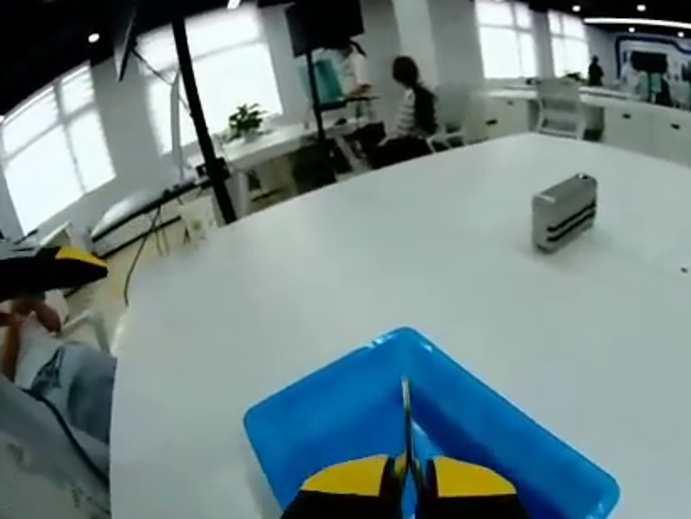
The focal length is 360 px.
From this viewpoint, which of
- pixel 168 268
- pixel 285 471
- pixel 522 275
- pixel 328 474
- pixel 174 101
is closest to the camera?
pixel 328 474

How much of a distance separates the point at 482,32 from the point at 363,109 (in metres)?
3.814

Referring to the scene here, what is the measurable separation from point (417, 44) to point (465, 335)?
420.0 cm

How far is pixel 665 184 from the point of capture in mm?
464

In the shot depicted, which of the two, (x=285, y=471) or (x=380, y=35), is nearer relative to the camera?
(x=285, y=471)

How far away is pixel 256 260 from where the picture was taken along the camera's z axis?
0.514 meters

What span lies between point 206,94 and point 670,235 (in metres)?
4.388

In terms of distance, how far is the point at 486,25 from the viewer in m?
4.117

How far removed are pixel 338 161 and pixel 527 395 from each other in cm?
229.2

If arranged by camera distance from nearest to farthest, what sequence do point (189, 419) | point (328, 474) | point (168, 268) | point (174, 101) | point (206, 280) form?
point (328, 474) → point (189, 419) → point (206, 280) → point (168, 268) → point (174, 101)

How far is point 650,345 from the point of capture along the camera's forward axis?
197 mm

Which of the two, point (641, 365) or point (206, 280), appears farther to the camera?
point (206, 280)

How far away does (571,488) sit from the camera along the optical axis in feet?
0.363

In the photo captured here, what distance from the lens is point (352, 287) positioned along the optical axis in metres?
0.385

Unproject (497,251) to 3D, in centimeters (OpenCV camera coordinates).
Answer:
(17.4, -1.0, 38.0)

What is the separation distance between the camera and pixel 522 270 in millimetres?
335

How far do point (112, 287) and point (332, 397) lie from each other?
3467 millimetres

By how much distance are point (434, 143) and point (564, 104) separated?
117.8cm

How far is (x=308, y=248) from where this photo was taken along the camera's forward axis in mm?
503

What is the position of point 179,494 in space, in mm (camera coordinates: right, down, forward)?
(-129, 162, 194)

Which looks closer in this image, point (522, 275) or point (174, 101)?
point (522, 275)

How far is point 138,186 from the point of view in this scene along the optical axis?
3.647 metres

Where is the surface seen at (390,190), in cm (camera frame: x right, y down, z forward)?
(8.4, -13.3, 66.5)
